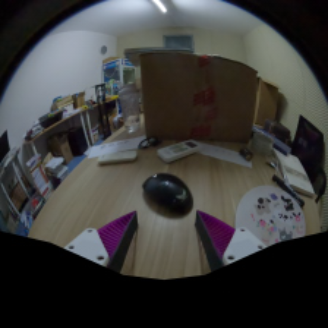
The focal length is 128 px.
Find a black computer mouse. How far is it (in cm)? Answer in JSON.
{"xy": [167, 192], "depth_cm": 21.5}
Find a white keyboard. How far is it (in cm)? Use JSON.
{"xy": [117, 157], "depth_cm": 34.9}
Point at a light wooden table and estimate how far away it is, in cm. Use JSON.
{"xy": [88, 198], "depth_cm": 23.6}
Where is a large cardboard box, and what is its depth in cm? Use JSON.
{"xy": [198, 95], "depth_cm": 35.6}
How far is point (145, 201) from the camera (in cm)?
23.5
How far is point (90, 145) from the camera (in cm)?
211.2
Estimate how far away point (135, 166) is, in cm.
33.3
